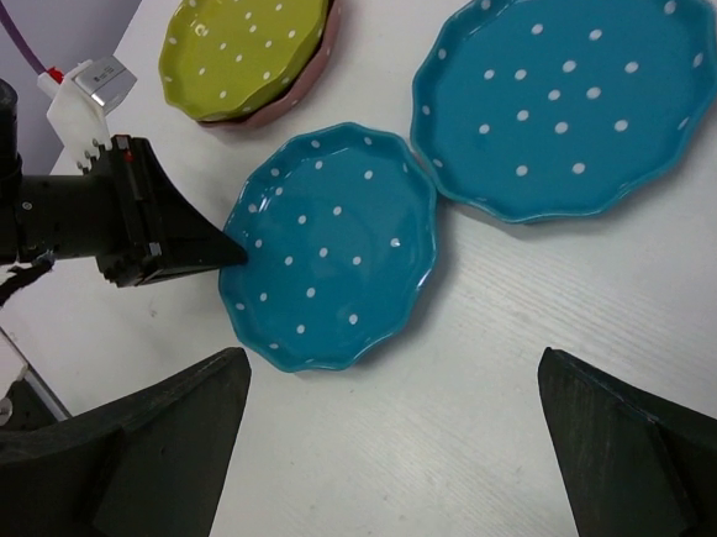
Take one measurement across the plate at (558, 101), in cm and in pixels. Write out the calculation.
Actual span: about 18.7 cm
Edges: (415, 109), (706, 109)
Span in pixels = 706 - 415 = 291 px
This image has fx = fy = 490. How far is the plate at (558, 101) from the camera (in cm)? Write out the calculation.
Distance = focal length * actual span / span in pixels = 490 * 18.7 / 291 = 31.5 cm
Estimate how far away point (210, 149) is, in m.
0.479
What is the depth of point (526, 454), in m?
0.297
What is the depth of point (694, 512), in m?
0.070
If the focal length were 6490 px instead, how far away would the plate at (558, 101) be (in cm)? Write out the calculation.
Distance = focal length * actual span / span in pixels = 6490 * 18.7 / 291 = 417.1 cm
